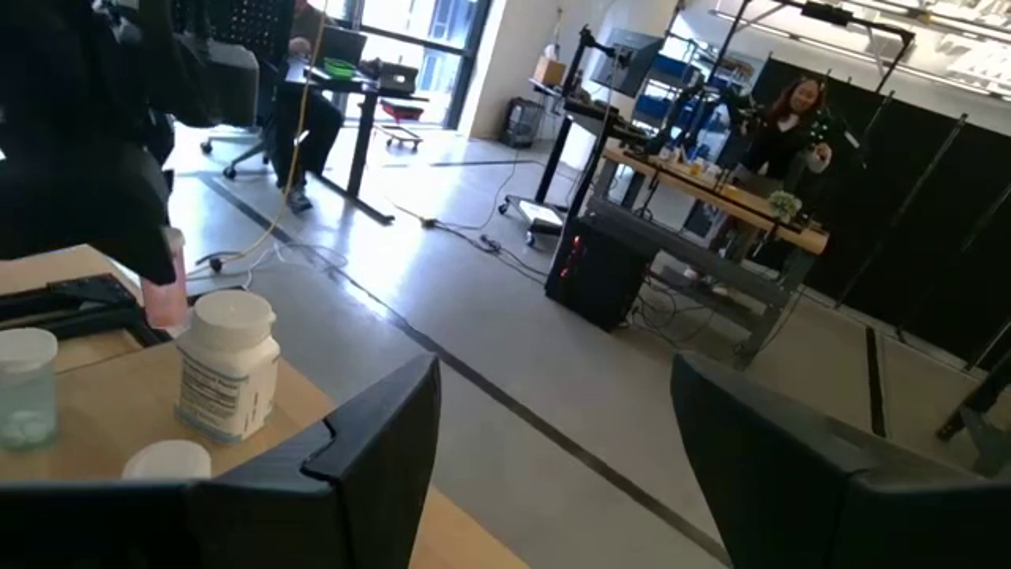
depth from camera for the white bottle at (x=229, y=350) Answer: Roughly 28 centimeters
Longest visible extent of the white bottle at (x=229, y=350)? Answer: Roughly 9 centimeters
